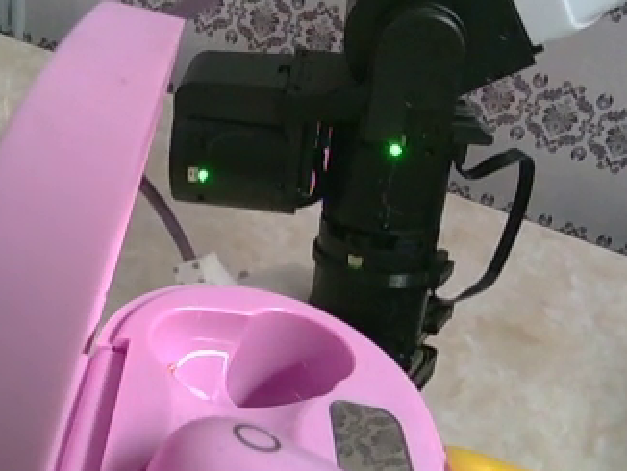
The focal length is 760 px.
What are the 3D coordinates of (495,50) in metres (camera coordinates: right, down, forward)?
(0.068, -0.069, 0.286)

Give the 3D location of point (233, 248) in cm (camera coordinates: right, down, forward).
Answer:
(-6.0, 1.0, 56.3)

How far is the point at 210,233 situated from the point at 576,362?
280mm

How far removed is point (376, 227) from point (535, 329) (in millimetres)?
278

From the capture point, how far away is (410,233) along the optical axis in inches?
13.53

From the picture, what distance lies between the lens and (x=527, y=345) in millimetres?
556

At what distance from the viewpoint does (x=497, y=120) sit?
734 mm

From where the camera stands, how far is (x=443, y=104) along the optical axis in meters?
0.291

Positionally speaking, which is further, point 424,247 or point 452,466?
point 424,247

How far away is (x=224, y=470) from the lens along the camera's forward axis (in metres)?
0.062

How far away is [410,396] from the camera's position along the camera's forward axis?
0.294 ft

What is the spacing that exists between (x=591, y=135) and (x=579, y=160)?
2.7cm

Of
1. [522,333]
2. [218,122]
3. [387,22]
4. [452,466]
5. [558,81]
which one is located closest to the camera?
[452,466]

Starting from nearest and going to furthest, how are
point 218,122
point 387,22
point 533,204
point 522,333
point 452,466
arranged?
point 452,466, point 387,22, point 218,122, point 522,333, point 533,204

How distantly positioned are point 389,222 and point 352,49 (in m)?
0.083

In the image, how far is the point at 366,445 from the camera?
0.262ft

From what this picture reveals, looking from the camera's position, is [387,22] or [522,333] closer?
[387,22]

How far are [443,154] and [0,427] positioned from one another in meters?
0.291

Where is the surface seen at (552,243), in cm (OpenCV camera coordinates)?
(20.7, 0.6, 67.5)

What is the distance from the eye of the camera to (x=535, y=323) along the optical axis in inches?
22.79

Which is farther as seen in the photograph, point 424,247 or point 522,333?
point 522,333

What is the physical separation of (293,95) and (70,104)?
0.259 metres

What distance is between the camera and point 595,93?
0.695 meters
